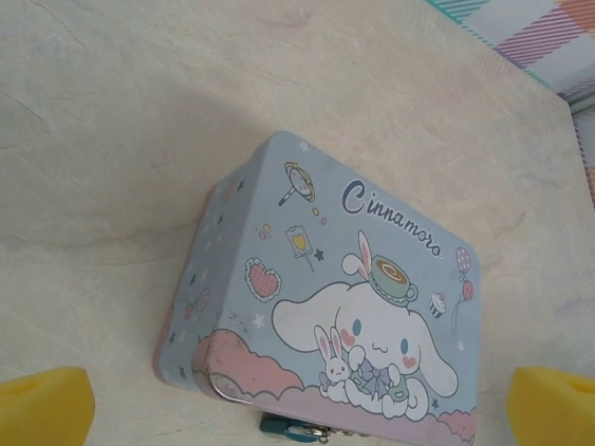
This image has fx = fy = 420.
The camera depth at the tiny teal padlock at <286, 429> is two hundred nineteen millimetres.
From where the picture was taken, the point at <488, 379> is about three hundred eighty millimetres away.
The segment joining the tiny teal padlock at <286, 429> and the light-blue cartoon tin at <334, 296> has a length of eighty-one millimetres.
The distance between the lens and the light-blue cartoon tin at <334, 296> is two hundred millimetres.
The point at <72, 275> sits two hundred three millimetres from the camera.
As far as I can tell, the point at <469, 26> is five hundred seventy-nine millimetres from the camera.
